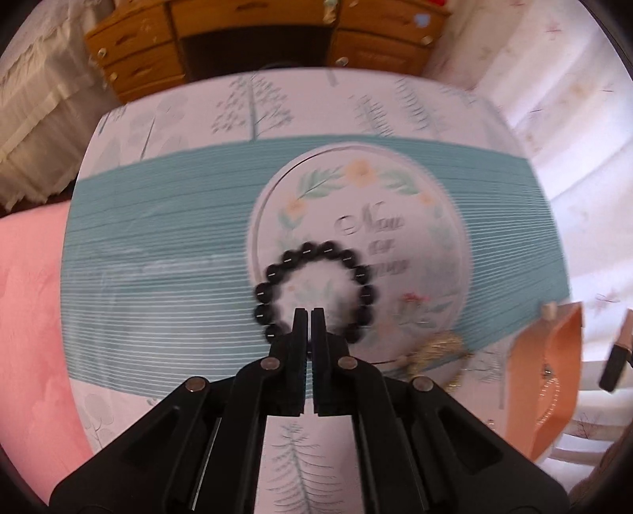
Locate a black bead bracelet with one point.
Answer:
[273, 273]

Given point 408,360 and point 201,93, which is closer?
point 408,360

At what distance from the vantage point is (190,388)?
64 mm

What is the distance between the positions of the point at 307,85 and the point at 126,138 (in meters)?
0.23

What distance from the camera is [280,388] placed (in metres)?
0.07

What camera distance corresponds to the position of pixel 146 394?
14.2cm

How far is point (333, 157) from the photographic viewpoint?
216 millimetres

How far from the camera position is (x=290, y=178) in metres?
0.20

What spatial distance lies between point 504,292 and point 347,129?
23.9 cm

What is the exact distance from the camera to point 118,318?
15.7 cm

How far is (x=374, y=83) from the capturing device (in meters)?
0.26

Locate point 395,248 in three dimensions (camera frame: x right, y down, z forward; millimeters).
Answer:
(71, 0, 195)

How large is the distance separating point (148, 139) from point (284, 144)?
160mm

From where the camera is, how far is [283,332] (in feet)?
0.55

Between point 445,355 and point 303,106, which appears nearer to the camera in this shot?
point 445,355

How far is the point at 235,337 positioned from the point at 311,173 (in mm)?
151

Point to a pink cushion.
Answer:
(27, 316)

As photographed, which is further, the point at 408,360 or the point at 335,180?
the point at 335,180

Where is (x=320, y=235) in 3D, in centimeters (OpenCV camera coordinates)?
(0.8, -1.0, 19.2)
